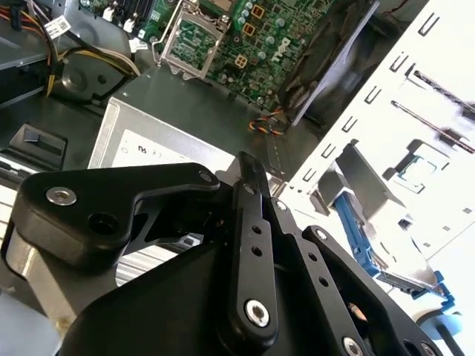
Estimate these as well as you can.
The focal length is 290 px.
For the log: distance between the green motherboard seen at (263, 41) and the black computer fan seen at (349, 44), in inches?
5.9
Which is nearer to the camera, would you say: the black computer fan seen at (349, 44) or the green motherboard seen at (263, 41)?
black computer fan
